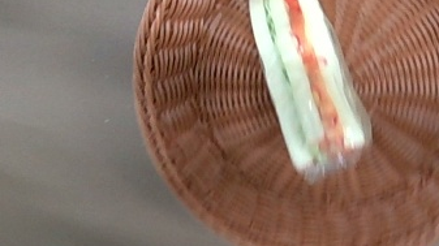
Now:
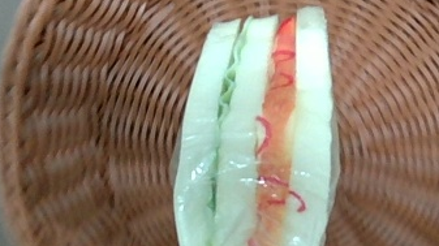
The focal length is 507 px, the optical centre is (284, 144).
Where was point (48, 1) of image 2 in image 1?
[151, 42]
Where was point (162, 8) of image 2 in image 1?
[213, 18]
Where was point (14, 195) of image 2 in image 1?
[168, 166]
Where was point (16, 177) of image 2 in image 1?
[165, 155]
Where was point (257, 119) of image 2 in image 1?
[305, 72]
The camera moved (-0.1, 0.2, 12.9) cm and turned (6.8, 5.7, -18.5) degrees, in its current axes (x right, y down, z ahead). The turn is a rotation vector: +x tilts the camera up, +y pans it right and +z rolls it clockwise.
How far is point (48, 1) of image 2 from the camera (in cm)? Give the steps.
In image 1: (151, 42)
Lens distortion: small
Corrected for the turn = (151, 42) rotated by (-6.8, -5.7, 18.5) degrees = (130, 55)
Parallax in x = 130 - 48 = 82 px
Pixels from centre = 130 - 284 = -154 px
Depth = (focal length · move right - pixels from centre · move ahead) / parallax = (507 · (-0.1) - (-154) · 12.9) / 82 = (-50.7 - (-1986.6)) / 82 = 1935.9 / 82 = 23.6 cm
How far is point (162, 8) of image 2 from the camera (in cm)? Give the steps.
In image 1: (213, 18)
Lens distortion: small
Corrected for the turn = (213, 18) rotated by (-6.8, -5.7, 18.5) degrees = (198, 54)
Parallax in y = 54 - 8 = 46 px
Pixels from centre = 54 - 144 = -90 px
Depth = (focal length · move down - pixels from centre · move ahead) / parallax = (507 · 0.2 - (-90) · 12.9) / 46 = (101.4 - (-1161)) / 46 = 1262.4 / 46 = 27.4 cm
